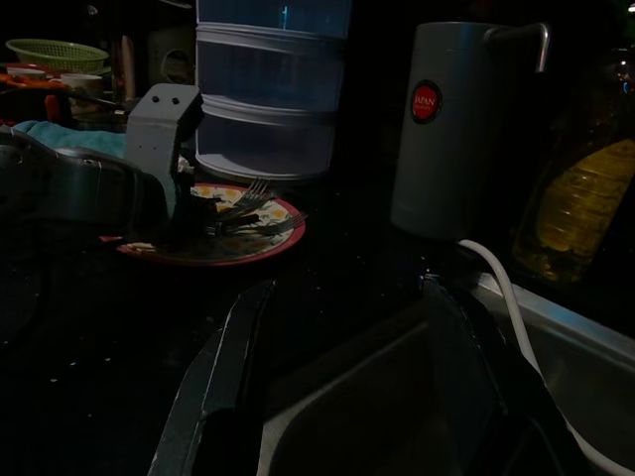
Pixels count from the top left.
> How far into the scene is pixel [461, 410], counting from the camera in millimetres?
79 mm
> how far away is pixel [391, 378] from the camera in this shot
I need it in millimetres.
363 mm
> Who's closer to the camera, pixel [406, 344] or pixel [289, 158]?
pixel [406, 344]
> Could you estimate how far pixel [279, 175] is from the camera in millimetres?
589 mm
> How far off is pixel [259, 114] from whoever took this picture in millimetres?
561 mm
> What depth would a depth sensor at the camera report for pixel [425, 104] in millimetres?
442 mm
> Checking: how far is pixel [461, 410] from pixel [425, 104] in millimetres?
411 mm
